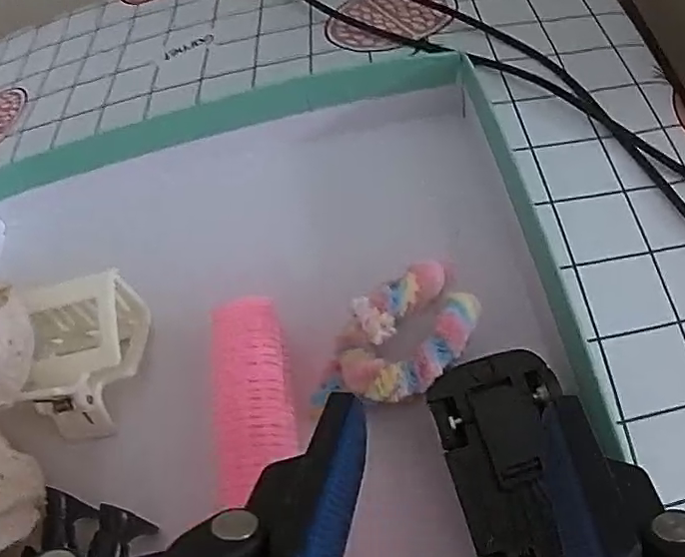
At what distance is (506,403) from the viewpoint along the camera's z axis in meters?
0.152

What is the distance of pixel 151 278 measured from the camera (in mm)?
232

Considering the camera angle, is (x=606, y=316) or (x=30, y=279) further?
(x=30, y=279)

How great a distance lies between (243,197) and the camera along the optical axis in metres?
0.244

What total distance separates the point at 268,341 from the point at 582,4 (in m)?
0.242

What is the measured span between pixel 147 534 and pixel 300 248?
0.374 feet

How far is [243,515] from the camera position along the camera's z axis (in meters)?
0.084

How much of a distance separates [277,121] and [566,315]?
0.145 meters

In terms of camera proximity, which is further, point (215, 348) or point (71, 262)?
point (71, 262)

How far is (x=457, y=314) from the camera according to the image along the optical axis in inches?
6.40

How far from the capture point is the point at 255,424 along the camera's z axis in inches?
6.45

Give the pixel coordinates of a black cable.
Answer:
(637,144)

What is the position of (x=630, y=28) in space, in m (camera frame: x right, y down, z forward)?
(0.142, -0.127, 0.266)

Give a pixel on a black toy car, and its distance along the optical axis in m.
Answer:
(507,503), 0.140 m

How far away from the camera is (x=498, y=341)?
0.619 ft

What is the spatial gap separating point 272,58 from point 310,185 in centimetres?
10.0

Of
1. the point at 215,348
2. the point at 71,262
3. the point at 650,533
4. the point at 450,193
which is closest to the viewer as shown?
the point at 650,533

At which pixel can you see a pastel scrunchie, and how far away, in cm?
(407,343), 16.7 cm

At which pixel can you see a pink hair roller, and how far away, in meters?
[253, 393], 0.169 meters

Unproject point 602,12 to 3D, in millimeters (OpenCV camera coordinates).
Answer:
(132, -139, 277)

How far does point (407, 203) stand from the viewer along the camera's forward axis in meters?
0.227
